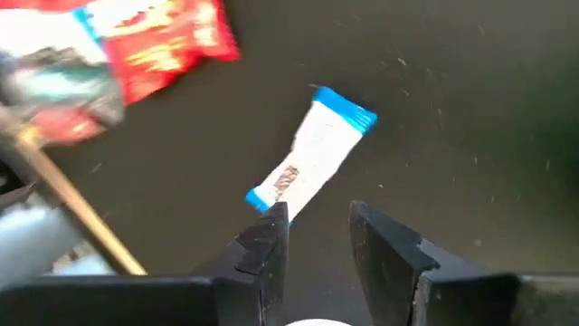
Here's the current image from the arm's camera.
Relative to where the hand is now, is the wrapper at [338, 121] left or right?
=> right
Which direction, up or down in its own view, must the hand go to point right at the wrapper at [338, 121]?
=> up
By how much should the gripper move forward to bring its tips level with the wrapper at [338, 121] in metres? Number only.
=> 0.067
